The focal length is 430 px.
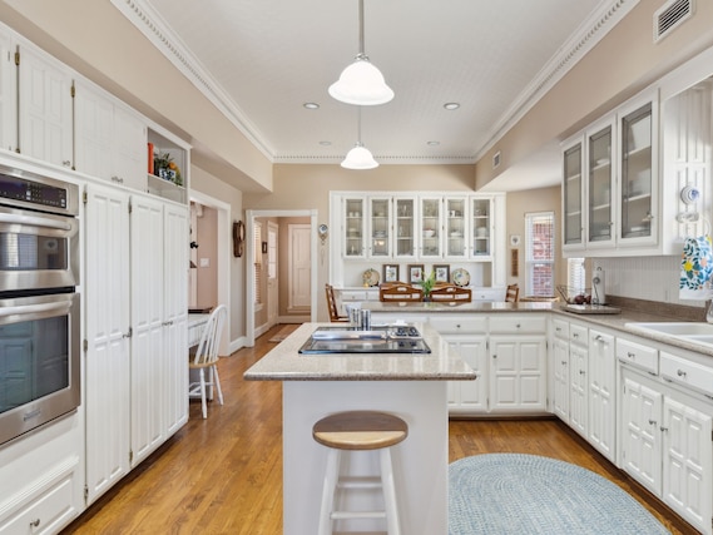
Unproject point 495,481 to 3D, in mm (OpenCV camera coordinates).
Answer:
(843, 1297, 2568)

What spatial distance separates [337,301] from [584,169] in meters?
4.05

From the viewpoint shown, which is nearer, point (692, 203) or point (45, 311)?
point (45, 311)

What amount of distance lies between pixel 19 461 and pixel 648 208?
3.50 metres

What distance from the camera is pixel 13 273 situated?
178 cm

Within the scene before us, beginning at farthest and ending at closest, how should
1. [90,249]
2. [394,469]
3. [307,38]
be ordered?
[307,38]
[90,249]
[394,469]

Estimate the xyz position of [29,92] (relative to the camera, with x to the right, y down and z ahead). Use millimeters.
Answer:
(-1469, -789, 1982)

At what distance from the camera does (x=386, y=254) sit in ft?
21.3

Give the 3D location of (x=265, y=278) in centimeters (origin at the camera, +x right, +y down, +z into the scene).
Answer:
(-172, 21, 818)

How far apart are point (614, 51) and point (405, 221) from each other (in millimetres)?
3990

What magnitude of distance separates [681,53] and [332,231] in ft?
15.9

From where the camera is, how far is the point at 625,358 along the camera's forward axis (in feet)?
7.80

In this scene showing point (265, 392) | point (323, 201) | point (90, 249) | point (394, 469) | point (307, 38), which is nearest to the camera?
point (394, 469)

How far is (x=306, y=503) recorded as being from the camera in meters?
1.82

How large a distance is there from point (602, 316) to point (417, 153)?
4.04 metres

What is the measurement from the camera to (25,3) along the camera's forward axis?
1.81 meters

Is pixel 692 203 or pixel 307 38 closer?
pixel 692 203

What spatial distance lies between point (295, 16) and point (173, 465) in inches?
121

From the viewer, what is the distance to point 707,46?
2049mm

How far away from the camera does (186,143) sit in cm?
365

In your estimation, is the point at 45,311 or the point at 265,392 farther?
the point at 265,392

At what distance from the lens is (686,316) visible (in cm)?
269

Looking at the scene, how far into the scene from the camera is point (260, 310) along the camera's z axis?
781 cm
